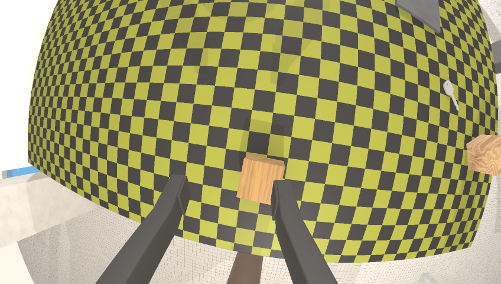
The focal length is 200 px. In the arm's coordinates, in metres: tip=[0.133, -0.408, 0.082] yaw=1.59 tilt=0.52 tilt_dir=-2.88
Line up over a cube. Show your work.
Cube: at (259, 178)
Going straight down, the gripper lands at: (243, 171)
Gap right in the image ≈ 0.014 m
Gap up in the image ≈ -0.005 m
Image right, in the arm's axes = (cos(yaw), sin(yaw)) = (cos(1.59), sin(1.59)) = (-0.019, 1.000)
Image up, in the arm's axes = (-sin(yaw), cos(yaw)) = (-1.000, -0.019)
Move = gap right * image right + gap up * image up = 0.014 * (-0.019, 1.000) + (-0.005) * (-1.000, -0.019) = (0.005, 0.014) m
Target = tip + move = (0.133, -0.408) + (0.005, 0.014) = (0.138, -0.394) m
Distance to move = sqrt(0.005^2 + 0.014^2) = 0.015 m
Already lined up (within 0.02 m)? 0.015 < 0.02, so yes
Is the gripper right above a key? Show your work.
Key: at (449, 92)
Going straight down, the gripper lands at: (243, 171)
Gap right in the image ≈ 0.271 m
Gap up in the image ≈ 0.106 m
Image right, in the arm's axes = (cos(yaw), sin(yaw)) = (cos(1.59), sin(1.59)) = (-0.019, 1.000)
Image up, in the arm's axes = (-sin(yaw), cos(yaw)) = (-1.000, -0.019)
Move = gap right * image right + gap up * image up = 0.271 * (-0.019, 1.000) + 0.106 * (-1.000, -0.019) = (-0.111, 0.269) m
Target = tip + move = (0.133, -0.408) + (-0.111, 0.269) = (0.022, -0.139) m
Distance to move = sqrt((-0.111)^2 + 0.269^2) = 0.291 m
Lined up (within 0.02 m)? 0.291 >= 0.02, so no
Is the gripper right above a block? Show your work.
Block: at (474, 154)
Going straight down, the gripper lands at: (243, 171)
Gap right in the image ≈ 0.323 m
Gap up in the image ≈ 0.023 m
Image right, in the arm's axes = (cos(yaw), sin(yaw)) = (cos(1.59), sin(1.59)) = (-0.019, 1.000)
Image up, in the arm's axes = (-sin(yaw), cos(yaw)) = (-1.000, -0.019)
Move = gap right * image right + gap up * image up = 0.323 * (-0.019, 1.000) + 0.023 * (-1.000, -0.019) = (-0.029, 0.323) m
Target = tip + move = (0.133, -0.408) + (-0.029, 0.323) = (0.104, -0.085) m
Distance to move = sqrt((-0.029)^2 + 0.323^2) = 0.324 m
Lined up (within 0.02 m)? 0.324 >= 0.02, so no
